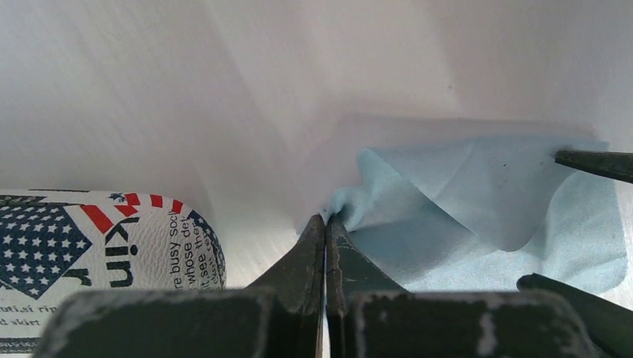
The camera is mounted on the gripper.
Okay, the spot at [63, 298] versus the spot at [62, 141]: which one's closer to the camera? the spot at [63, 298]
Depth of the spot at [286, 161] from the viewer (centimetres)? 14.3 cm
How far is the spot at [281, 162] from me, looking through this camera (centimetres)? 14.3 cm
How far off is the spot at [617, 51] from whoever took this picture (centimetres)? 12.6 cm
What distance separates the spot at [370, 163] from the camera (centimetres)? 14.2 cm
